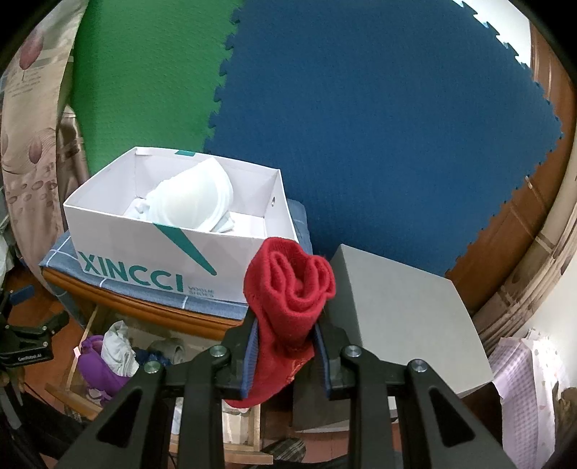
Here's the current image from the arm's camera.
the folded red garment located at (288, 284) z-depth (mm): 96
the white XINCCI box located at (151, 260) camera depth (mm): 221
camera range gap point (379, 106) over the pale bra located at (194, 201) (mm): 93
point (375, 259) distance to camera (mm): 549
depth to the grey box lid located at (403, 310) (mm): 430
